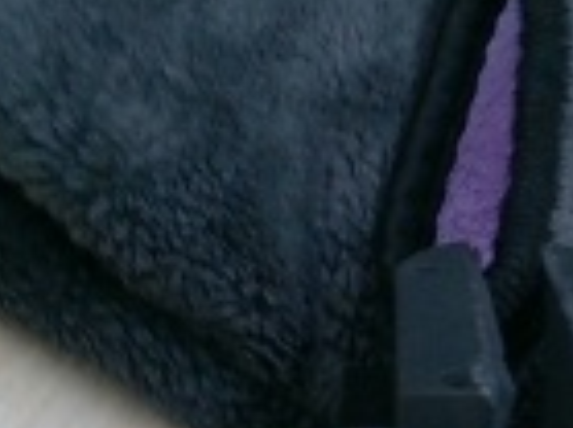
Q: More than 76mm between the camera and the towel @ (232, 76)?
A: yes
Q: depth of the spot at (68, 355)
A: 132mm
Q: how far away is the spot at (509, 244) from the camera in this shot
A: 122mm
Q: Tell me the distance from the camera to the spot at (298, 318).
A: 105mm
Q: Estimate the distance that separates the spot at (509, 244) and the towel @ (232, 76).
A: 45mm
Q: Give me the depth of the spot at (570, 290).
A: 92mm
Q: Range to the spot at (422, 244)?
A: 123mm
